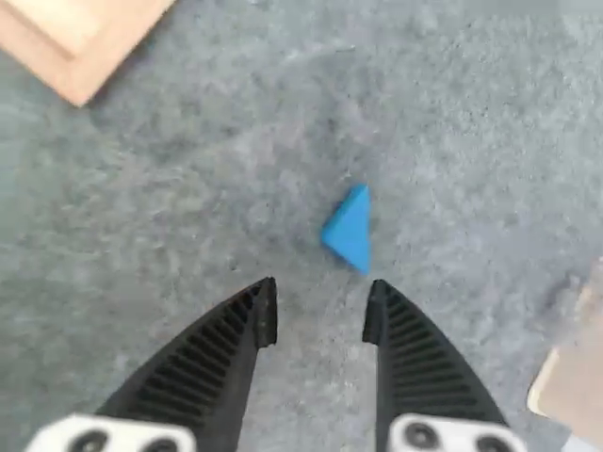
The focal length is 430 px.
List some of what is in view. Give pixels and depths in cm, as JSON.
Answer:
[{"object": "loose triangle", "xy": [349, 229], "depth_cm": 21.4}]

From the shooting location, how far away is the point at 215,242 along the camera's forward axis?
0.19 meters

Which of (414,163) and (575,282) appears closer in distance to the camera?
(414,163)

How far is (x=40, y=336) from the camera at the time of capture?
0.524 ft

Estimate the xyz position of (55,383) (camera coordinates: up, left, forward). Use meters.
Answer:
(-0.063, 0.094, 0.166)

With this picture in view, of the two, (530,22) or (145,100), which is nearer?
(145,100)

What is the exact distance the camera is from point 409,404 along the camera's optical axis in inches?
3.31

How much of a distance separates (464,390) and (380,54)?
16.8 centimetres

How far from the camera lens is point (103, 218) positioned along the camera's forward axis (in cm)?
16.2

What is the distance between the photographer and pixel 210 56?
0.556ft

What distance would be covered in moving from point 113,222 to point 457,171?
0.19 meters

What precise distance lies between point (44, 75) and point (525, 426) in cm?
42.3

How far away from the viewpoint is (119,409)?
80 millimetres

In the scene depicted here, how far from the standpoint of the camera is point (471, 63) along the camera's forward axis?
24.3cm

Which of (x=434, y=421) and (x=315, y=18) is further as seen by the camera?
(x=315, y=18)

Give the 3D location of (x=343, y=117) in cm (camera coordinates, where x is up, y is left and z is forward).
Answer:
(5.0, -2.2, 20.7)

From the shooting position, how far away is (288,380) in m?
0.23

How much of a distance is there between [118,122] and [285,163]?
0.07m
